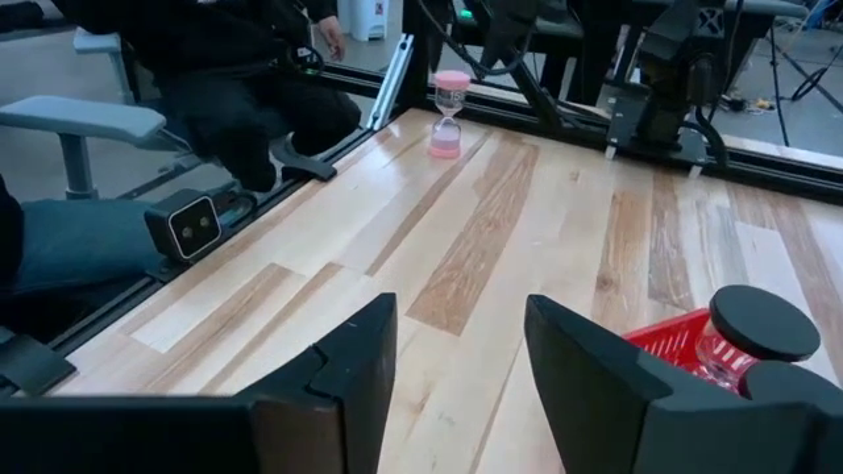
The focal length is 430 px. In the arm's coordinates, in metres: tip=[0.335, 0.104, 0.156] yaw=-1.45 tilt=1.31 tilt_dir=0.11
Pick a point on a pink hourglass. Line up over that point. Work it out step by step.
Pink hourglass: pixel (452, 80)
Going straight down, the gripper lands: below the image
Offset right in the image: about 0.028 m
Offset up in the image: about 0.437 m
Image right, in the arm's axes = (cos(yaw), sin(yaw)) = (cos(-1.45), sin(-1.45)) = (0.121, -0.993)
Image up, in the arm's axes = (-sin(yaw), cos(yaw)) = (0.993, 0.121)
Move = offset right * image right + offset up * image up = 0.028 * (0.121, -0.993) + 0.437 * (0.993, 0.121) = (0.437, 0.025) m
New position = tip + move = (0.335, 0.104) + (0.437, 0.025) = (0.772, 0.129) m
Distance to move = sqrt(0.437^2 + 0.025^2) = 0.438 m
Lined up to begin with (within 0.02 m)? 0.438 >= 0.02, so no
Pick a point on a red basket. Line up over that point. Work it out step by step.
Red basket: pixel (665, 337)
Going straight down, the gripper lands: below the image
Offset right in the image: about 0.153 m
Offset up in the image: about 0.105 m
Image right, in the arm's axes = (cos(yaw), sin(yaw)) = (cos(-1.45), sin(-1.45)) = (0.121, -0.993)
Image up, in the arm's axes = (-sin(yaw), cos(yaw)) = (0.993, 0.121)
Move = offset right * image right + offset up * image up = 0.153 * (0.121, -0.993) + 0.105 * (0.993, 0.121) = (0.123, -0.139) m
New position = tip + move = (0.335, 0.104) + (0.123, -0.139) = (0.458, -0.035) m
Distance to move = sqrt(0.123^2 + (-0.139)^2) = 0.186 m
Lined up to begin with (within 0.02 m)? 0.186 >= 0.02, so no
